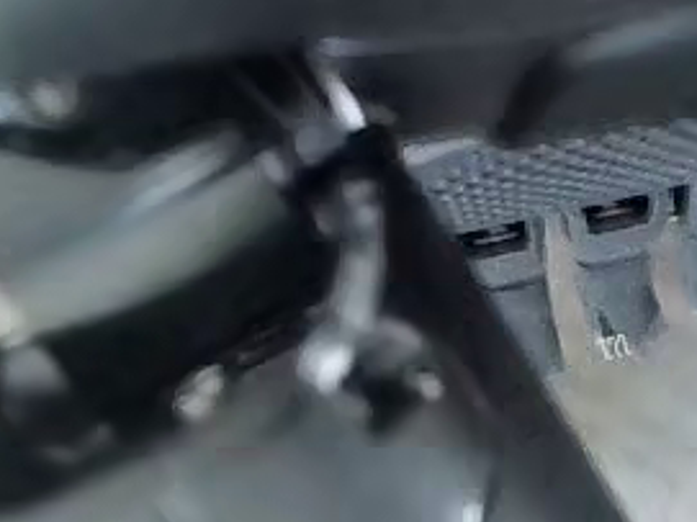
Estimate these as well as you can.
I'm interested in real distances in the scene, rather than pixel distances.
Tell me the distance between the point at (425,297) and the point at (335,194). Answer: 1.1 cm
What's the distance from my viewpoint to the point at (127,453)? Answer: 6.0 cm
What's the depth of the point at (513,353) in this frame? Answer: 6.3 cm
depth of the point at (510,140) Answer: 7.1 cm
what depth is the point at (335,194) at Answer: 6.2 cm
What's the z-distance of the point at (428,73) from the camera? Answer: 6.2 cm
